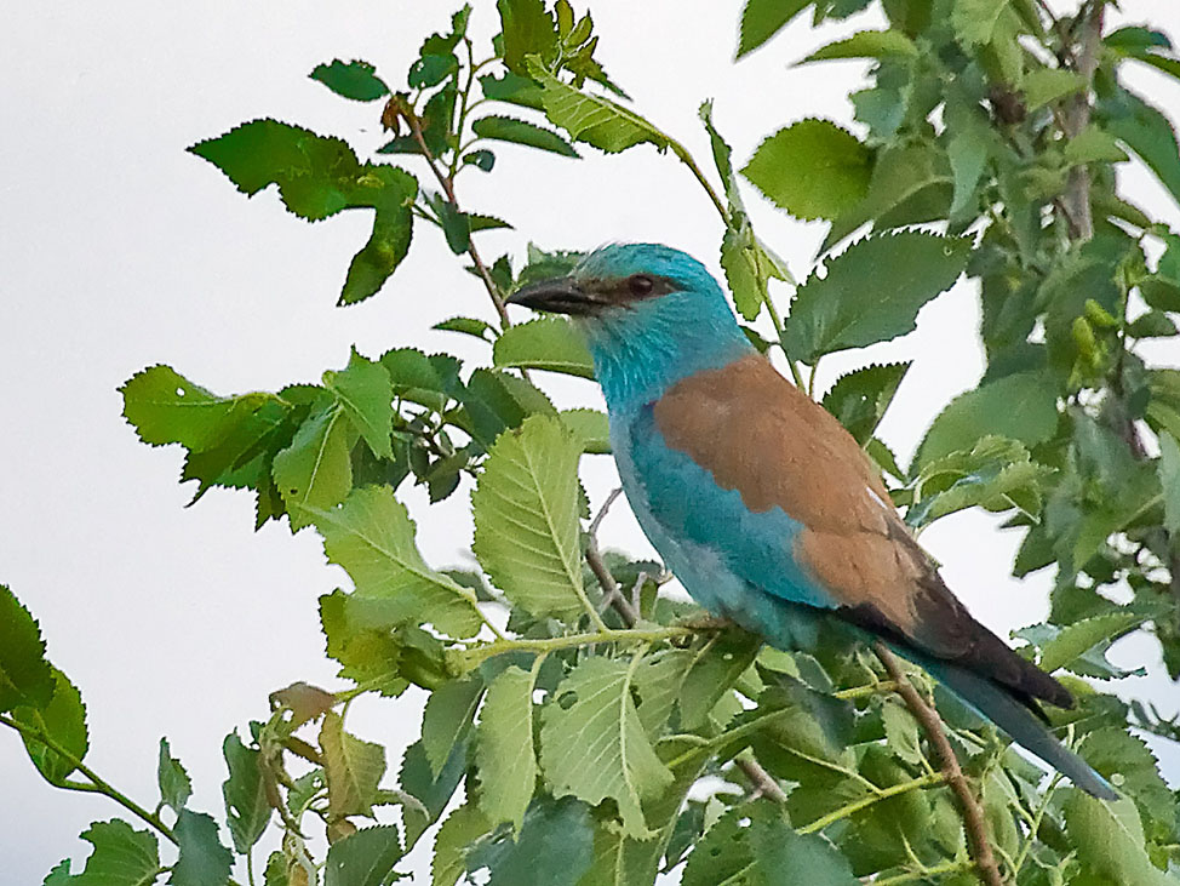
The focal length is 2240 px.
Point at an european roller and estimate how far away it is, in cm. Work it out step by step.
Location: (772, 492)
Endpoints: (562, 278), (1107, 798)
Size in the image = sqrt((1107 - 562)**2 + (798 - 278)**2) = 753 px
Actual size ~ 27.5 cm
Depth = focal length * actual size / size in the image = 2240 * 27.5 / 753 = 81.8 cm
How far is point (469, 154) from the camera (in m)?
0.89
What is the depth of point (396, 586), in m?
0.70
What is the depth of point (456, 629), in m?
0.70
